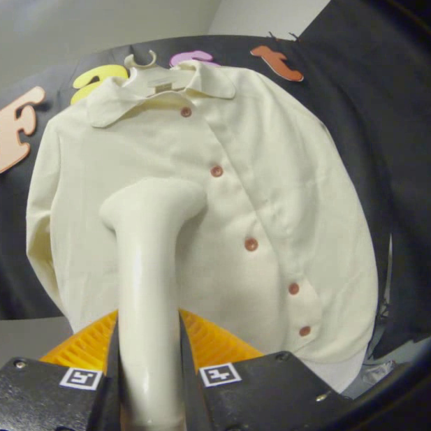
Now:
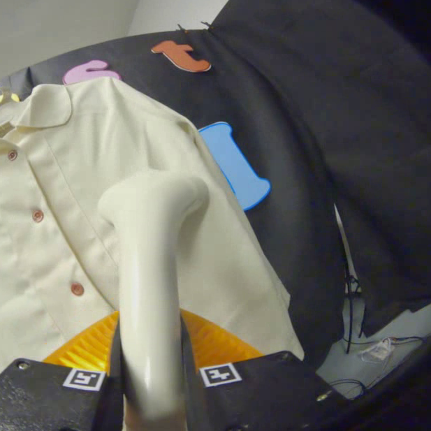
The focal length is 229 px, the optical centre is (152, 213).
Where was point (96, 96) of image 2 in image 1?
[249, 82]
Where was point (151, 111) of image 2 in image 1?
[299, 109]
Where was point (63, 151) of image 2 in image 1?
[236, 122]
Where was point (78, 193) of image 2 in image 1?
[253, 160]
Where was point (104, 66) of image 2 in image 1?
[209, 58]
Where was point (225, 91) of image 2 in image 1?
[314, 104]
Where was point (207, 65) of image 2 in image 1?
[300, 76]
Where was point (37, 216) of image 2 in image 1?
[215, 171]
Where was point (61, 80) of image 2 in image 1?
[167, 63]
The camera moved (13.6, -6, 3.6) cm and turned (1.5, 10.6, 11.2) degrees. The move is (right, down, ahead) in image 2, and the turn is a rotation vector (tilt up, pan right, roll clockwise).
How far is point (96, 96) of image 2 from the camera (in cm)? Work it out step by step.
Match in image 1: (249, 82)
Lens distortion: too large to triangulate
Estimated depth ≈ 28.5 cm
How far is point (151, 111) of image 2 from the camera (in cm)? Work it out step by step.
Match in image 1: (299, 109)
Lens distortion: too large to triangulate
Estimated depth ≈ 26.6 cm
